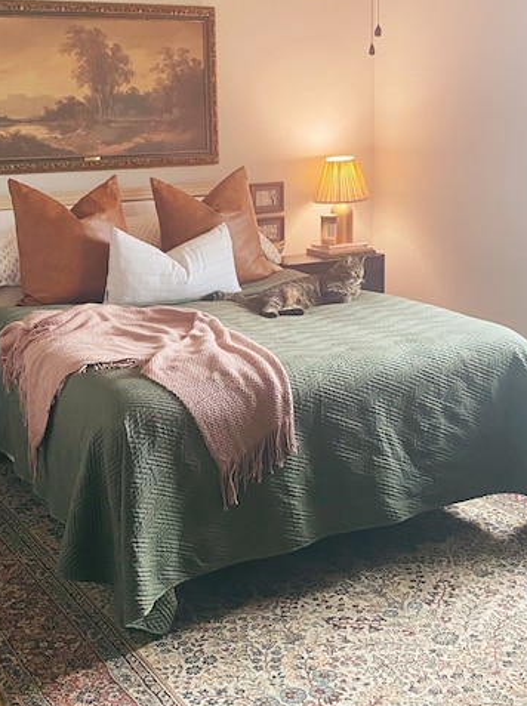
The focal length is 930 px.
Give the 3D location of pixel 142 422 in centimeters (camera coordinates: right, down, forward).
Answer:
(-34, 20, 264)

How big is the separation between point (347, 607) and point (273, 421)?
24.2 inches

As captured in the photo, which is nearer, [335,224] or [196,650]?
[196,650]

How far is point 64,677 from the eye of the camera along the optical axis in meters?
2.54

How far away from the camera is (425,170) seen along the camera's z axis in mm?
5079

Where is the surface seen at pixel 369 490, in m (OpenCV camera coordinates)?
(0.34, 0.44, 3.00)

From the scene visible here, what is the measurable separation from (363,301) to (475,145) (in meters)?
1.35

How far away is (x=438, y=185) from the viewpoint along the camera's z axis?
5.01 metres

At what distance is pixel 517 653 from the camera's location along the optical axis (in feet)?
8.53

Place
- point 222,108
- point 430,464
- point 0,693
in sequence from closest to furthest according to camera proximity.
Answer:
point 0,693 → point 430,464 → point 222,108

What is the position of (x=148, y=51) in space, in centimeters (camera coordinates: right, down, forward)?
(-57, -150, 461)

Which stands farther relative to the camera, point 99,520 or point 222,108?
point 222,108

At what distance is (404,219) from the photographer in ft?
17.4

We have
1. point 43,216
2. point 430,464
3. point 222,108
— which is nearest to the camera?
point 430,464

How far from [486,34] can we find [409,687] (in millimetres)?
3294

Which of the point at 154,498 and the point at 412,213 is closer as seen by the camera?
the point at 154,498

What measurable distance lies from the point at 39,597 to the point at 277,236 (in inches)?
108

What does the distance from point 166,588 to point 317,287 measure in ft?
5.42

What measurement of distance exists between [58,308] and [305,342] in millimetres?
1170

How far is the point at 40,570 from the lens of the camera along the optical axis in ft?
10.3

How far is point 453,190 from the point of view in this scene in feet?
16.1

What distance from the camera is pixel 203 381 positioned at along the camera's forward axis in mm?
2822

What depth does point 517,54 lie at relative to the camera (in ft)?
14.5
